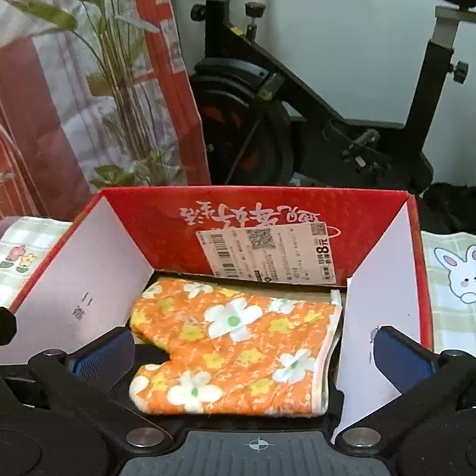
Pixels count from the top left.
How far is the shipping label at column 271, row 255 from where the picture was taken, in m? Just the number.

0.36

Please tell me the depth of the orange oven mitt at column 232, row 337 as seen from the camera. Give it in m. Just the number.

0.32

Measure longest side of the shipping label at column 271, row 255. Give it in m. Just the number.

0.13

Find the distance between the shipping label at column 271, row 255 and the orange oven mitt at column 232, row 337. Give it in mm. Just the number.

89

